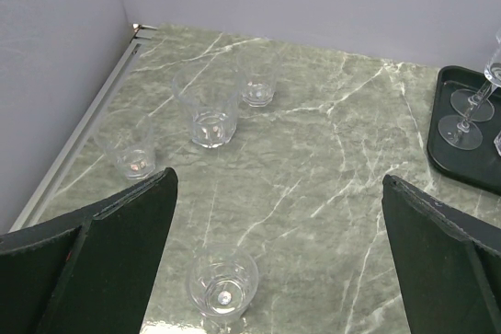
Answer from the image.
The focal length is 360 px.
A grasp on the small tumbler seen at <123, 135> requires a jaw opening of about 0.069 meters.
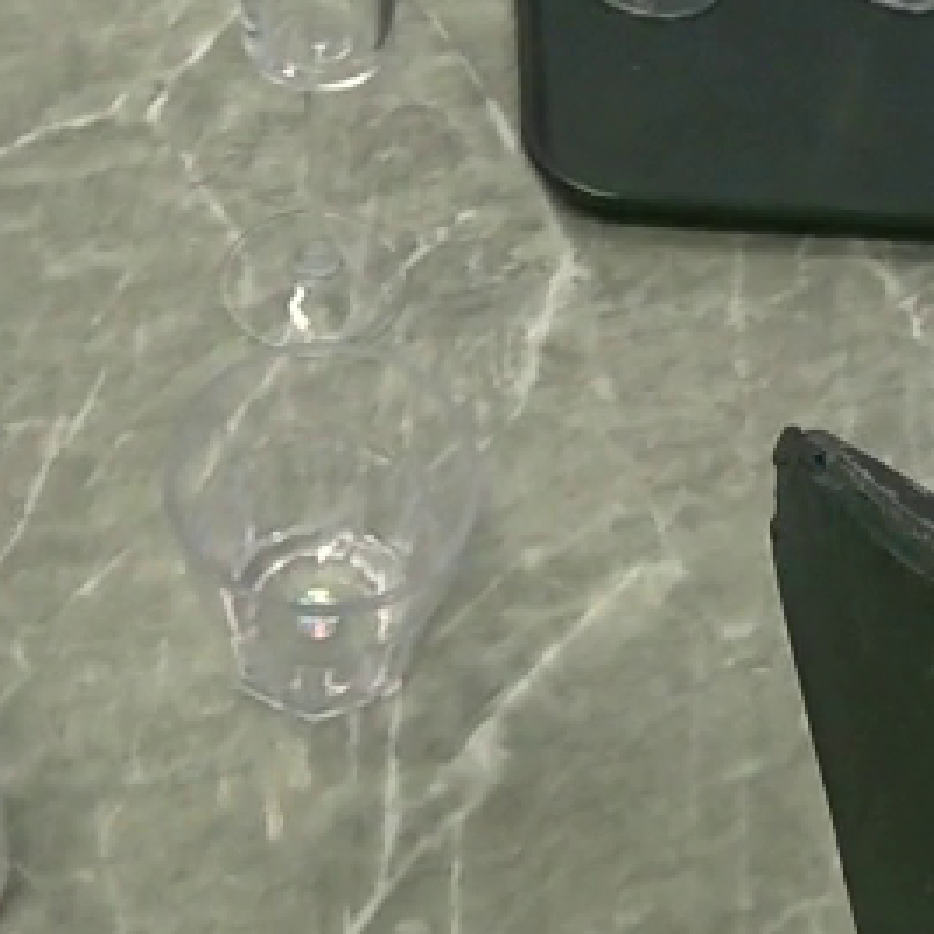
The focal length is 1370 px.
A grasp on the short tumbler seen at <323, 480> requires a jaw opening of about 0.101 meters.
